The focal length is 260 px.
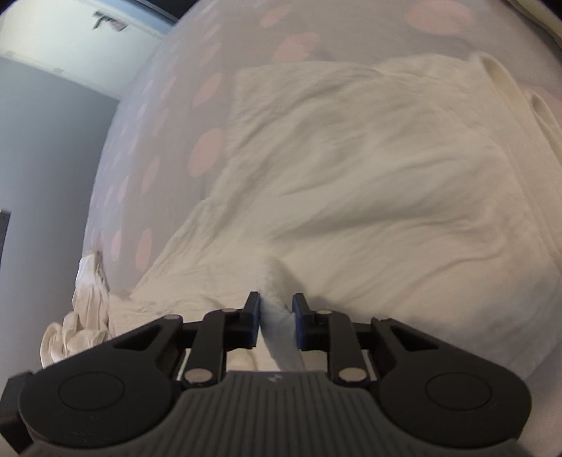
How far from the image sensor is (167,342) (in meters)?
0.07

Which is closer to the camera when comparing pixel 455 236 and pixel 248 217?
pixel 455 236

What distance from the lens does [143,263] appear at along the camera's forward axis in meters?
0.38

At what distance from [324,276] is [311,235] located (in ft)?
0.09

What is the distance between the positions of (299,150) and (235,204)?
0.246ft

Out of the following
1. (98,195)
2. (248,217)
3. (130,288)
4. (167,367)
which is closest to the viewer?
(167,367)

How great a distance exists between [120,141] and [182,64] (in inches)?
15.79

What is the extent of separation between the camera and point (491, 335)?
0.10 meters

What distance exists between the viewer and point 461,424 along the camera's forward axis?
0.03 m

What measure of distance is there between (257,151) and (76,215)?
197.5 cm

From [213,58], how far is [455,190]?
508 mm

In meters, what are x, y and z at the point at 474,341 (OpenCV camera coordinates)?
(0.110, 0.058, 0.106)

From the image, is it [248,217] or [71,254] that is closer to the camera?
[248,217]

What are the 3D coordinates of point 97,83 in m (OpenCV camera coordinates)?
(-1.771, -1.515, 1.819)

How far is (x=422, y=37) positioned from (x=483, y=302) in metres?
0.23

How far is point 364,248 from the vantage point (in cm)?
15.8

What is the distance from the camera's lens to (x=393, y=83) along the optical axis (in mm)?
136

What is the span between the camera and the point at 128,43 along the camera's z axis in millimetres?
1564

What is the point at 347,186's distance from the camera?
15.1 centimetres

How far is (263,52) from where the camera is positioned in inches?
12.46

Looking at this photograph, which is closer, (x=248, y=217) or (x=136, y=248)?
(x=248, y=217)

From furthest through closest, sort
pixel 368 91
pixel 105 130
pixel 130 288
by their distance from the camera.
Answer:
1. pixel 105 130
2. pixel 130 288
3. pixel 368 91

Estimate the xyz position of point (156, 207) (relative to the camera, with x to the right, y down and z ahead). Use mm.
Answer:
(-193, -47, 392)
